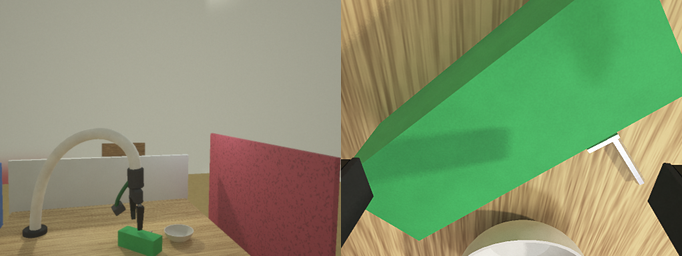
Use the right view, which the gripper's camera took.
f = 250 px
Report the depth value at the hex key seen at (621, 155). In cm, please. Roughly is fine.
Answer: 18 cm, roughly.
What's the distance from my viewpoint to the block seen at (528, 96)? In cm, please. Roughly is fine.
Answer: Depth: 10 cm.
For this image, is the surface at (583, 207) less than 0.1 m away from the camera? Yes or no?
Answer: No.
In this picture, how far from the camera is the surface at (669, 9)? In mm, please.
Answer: About 131 mm.
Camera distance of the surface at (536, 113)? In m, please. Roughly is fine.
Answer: 0.10 m.
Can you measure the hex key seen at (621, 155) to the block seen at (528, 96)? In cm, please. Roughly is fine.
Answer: It's about 12 cm.
